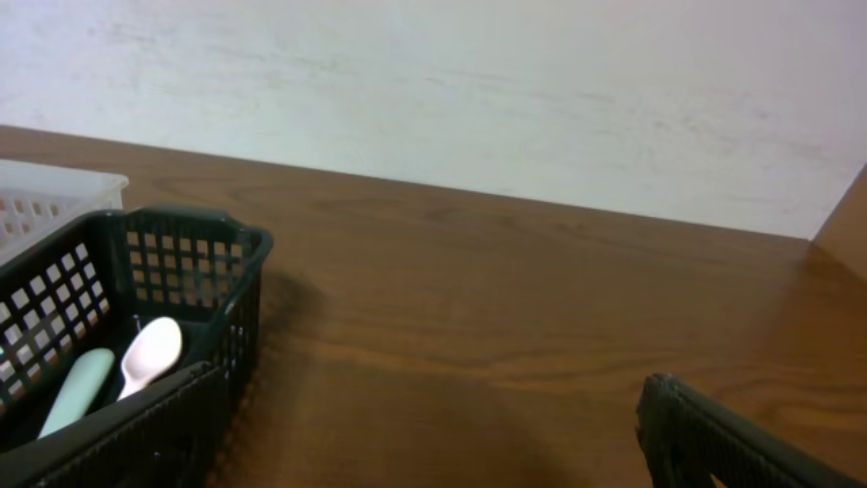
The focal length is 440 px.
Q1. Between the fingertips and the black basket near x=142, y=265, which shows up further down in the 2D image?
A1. the fingertips

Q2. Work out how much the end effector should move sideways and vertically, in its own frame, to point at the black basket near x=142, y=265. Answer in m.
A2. left: 0.205 meters, down: 0.072 meters

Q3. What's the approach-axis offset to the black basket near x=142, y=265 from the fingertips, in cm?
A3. ~20.2 centimeters

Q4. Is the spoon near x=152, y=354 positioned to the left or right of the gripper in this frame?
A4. left

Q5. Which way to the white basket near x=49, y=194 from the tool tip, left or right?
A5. left

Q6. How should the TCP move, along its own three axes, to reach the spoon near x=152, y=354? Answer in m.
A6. left: 0.184 meters, down: 0.116 meters, forward: 0.158 meters

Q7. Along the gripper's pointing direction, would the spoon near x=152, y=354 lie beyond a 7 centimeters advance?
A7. yes

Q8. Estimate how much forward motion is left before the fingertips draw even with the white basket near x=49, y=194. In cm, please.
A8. ~23.3 centimeters

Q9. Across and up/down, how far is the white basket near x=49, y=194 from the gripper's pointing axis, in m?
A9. left: 0.282 meters, down: 0.030 meters

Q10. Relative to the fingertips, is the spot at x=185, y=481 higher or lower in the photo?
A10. lower

